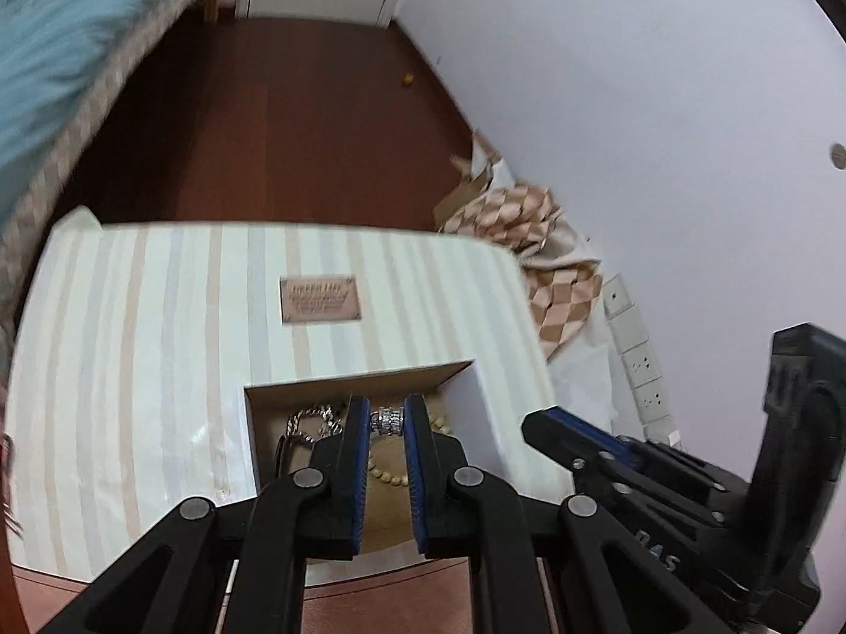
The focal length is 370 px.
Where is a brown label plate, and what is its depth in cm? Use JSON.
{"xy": [321, 299], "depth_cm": 35.2}
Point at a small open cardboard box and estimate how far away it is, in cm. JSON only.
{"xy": [267, 431], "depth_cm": 27.9}
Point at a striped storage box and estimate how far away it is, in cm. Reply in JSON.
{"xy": [140, 352], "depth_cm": 27.6}
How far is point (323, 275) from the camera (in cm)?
36.5
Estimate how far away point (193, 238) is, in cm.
34.1
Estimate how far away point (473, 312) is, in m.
0.396
